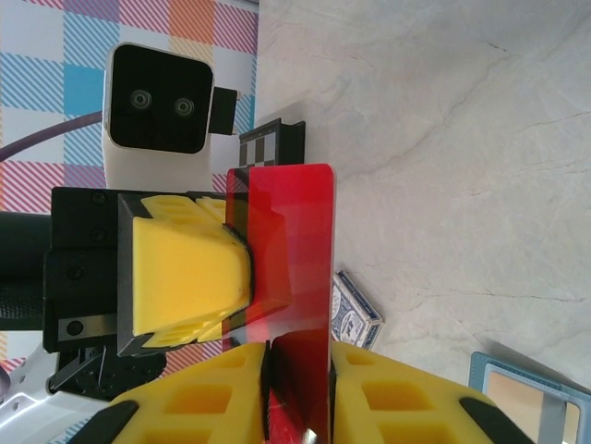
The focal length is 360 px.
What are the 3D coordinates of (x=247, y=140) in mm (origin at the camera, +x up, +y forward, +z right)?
(149, 649, -79)

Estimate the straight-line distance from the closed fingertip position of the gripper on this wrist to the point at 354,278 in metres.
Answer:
0.355

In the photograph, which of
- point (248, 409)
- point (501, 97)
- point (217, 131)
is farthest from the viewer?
point (501, 97)

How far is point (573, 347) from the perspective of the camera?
23.2cm

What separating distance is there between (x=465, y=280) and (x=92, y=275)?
0.908 feet

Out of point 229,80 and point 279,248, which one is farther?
point 229,80

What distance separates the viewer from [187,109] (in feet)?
0.532

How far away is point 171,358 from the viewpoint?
769 mm

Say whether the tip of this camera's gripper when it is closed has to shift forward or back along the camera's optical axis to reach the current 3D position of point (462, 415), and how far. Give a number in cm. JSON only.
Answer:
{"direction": "back", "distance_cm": 3.6}

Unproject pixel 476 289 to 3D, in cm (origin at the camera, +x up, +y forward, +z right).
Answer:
(-5.4, 29.4, 15.1)

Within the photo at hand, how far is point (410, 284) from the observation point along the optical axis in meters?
0.358

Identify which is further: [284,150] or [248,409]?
[284,150]

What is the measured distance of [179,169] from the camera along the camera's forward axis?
170mm

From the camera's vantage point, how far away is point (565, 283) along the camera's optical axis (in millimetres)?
236

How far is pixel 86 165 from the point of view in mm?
660

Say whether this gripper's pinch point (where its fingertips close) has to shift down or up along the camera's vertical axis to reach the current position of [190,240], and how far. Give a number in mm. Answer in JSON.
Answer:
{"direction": "up", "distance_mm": 30}

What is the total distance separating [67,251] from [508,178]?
11.24 inches

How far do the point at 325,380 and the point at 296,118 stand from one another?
53.2 centimetres

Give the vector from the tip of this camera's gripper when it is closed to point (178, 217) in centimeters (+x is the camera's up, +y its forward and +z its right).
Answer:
(3.7, 2.1, -3.7)

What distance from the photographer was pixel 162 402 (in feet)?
0.205

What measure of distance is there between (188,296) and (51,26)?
0.738m

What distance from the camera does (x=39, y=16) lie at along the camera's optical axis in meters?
0.609

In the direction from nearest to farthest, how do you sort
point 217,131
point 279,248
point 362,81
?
point 279,248 < point 217,131 < point 362,81

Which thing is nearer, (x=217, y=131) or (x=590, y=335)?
(x=217, y=131)

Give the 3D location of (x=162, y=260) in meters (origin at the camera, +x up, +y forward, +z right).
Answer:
(-0.010, 0.101, -0.036)

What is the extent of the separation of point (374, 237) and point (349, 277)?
0.222ft

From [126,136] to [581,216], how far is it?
0.878 feet
